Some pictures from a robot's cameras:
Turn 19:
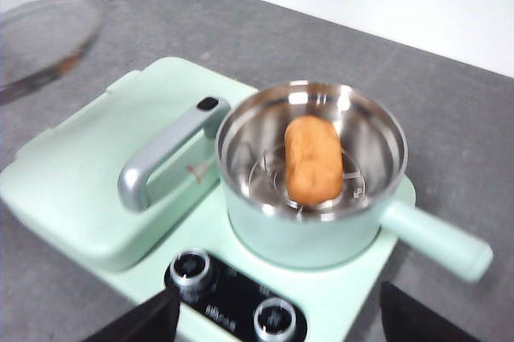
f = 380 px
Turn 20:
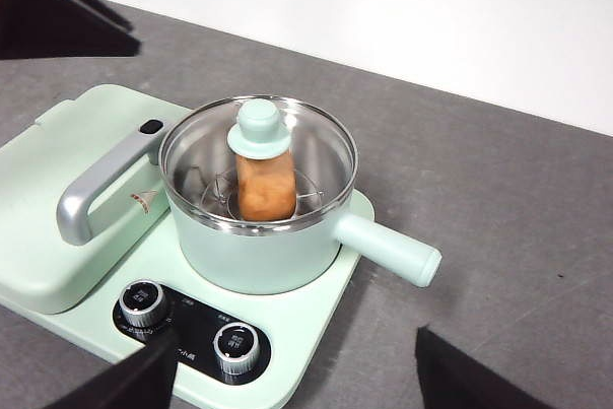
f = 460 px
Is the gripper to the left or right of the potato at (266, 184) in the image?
Right
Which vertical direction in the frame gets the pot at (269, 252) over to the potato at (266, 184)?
Up
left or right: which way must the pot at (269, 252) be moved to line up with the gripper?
Right
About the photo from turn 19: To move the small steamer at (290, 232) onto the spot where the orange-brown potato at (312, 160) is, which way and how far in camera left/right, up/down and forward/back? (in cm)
1.8 centimetres right, 5.7 centimetres up and 1.7 centimetres forward
